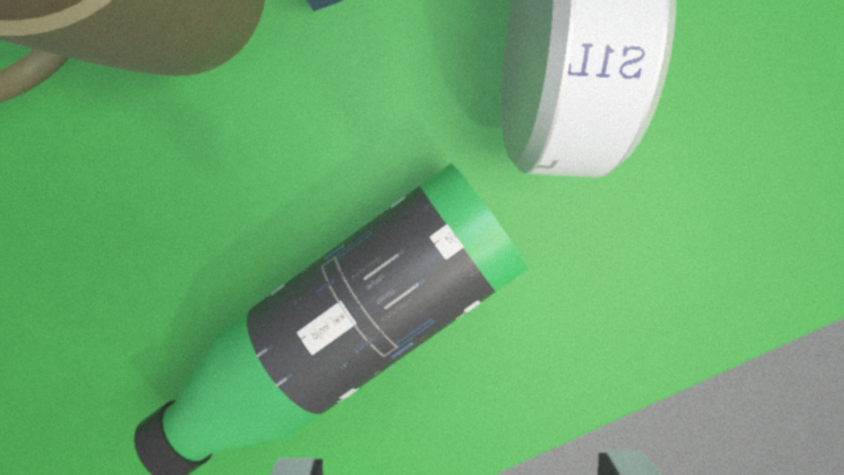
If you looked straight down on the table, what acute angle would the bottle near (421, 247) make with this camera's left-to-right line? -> 36 degrees
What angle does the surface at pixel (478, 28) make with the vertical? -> 90 degrees
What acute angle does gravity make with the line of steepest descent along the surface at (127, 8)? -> 0 degrees
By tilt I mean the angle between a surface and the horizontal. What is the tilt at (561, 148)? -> 53 degrees
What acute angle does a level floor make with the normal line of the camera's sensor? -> 81 degrees
